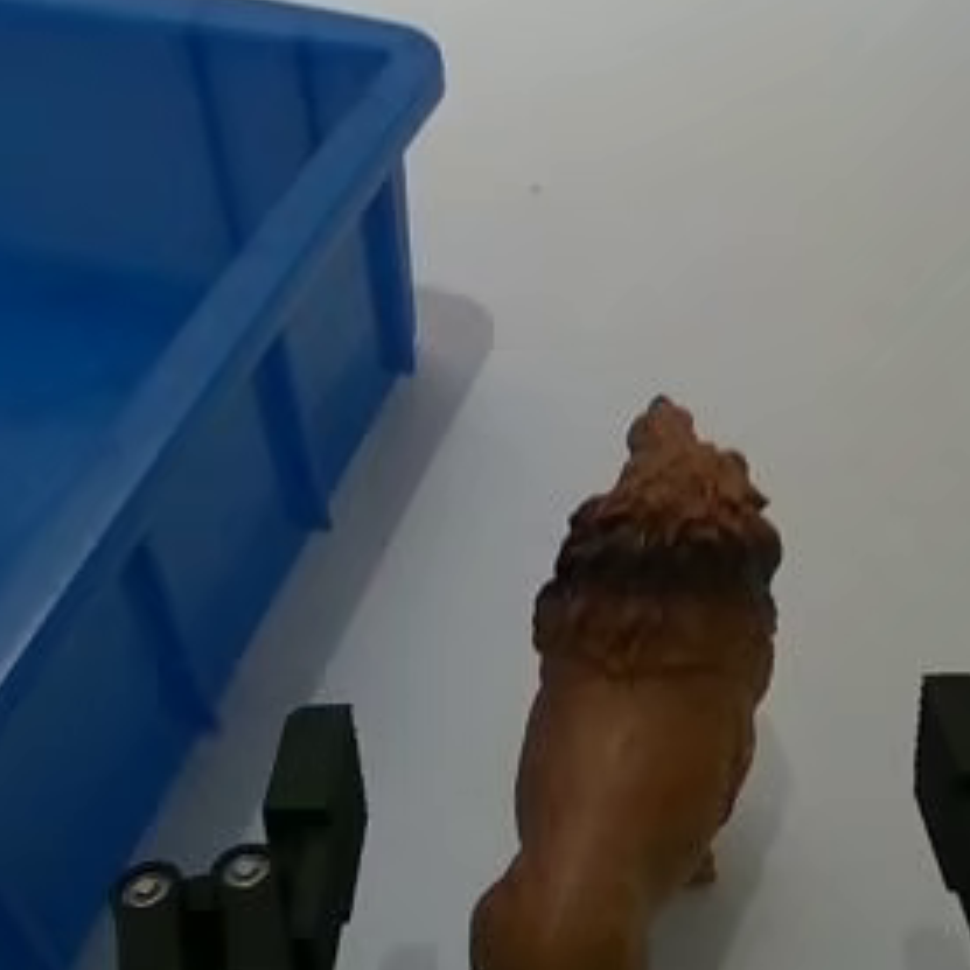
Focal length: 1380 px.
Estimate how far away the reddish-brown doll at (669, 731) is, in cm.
18.8
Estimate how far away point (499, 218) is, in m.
0.347
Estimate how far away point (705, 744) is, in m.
0.180
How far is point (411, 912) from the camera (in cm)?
21.6
